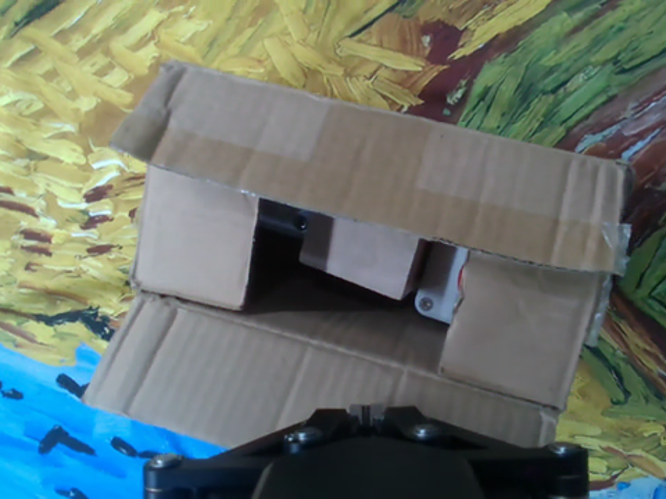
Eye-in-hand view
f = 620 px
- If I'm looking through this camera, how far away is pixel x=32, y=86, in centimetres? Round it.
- Depth: 46 centimetres.
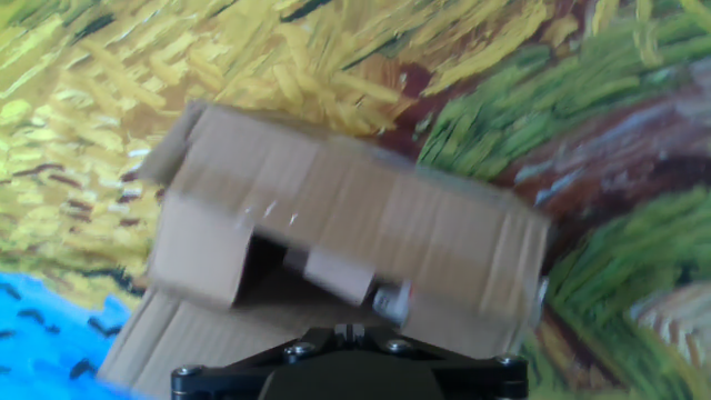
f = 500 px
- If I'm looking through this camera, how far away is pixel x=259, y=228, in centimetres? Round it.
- Depth: 25 centimetres.
